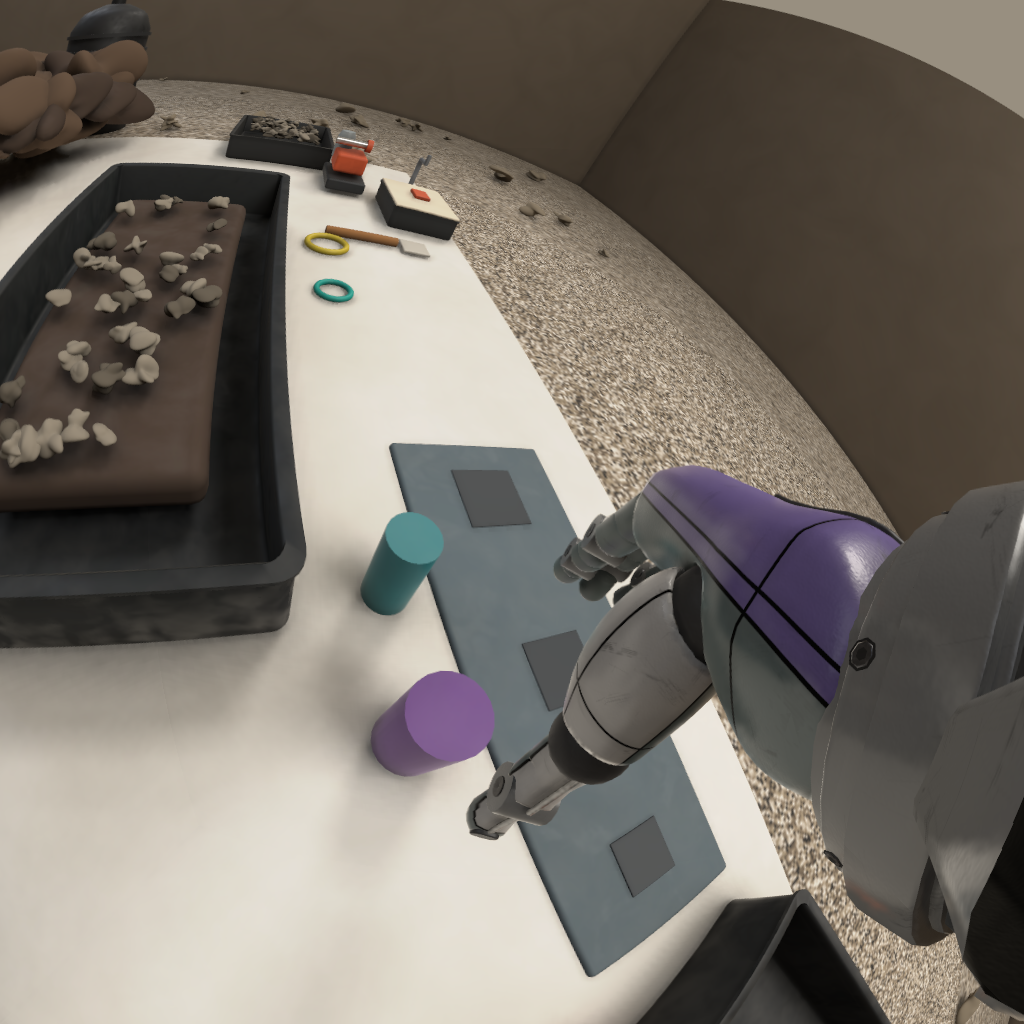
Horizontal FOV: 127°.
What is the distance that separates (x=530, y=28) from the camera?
192.7cm

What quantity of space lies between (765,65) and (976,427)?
2605mm

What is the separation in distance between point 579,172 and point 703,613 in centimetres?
420.6

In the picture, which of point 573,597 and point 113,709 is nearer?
point 113,709

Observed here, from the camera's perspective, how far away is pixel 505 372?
69.4 centimetres

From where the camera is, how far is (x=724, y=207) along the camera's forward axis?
222.9 centimetres

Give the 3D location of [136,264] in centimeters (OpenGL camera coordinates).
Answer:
(-45.3, 29.9, -37.2)

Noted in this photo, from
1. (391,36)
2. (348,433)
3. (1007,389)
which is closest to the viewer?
(348,433)

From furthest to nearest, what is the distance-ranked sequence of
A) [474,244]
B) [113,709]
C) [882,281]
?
[882,281], [474,244], [113,709]

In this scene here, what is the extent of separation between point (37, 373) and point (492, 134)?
3.597m

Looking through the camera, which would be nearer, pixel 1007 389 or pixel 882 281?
pixel 1007 389

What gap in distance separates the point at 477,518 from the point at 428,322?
381mm

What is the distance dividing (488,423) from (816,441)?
64.44 inches

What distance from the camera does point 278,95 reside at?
1.652 metres

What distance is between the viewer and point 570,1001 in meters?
0.220

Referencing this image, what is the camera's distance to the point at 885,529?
0.061 meters

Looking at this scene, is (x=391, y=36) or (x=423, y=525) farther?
(x=391, y=36)

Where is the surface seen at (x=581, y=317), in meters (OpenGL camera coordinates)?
(0.165, 0.462, -1.028)

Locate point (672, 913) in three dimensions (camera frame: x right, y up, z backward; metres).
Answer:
(0.148, -0.371, -0.297)

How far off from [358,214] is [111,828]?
1111mm

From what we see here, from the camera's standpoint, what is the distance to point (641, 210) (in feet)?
9.045

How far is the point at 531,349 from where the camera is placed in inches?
31.40

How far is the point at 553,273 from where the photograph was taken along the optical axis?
1.157 metres
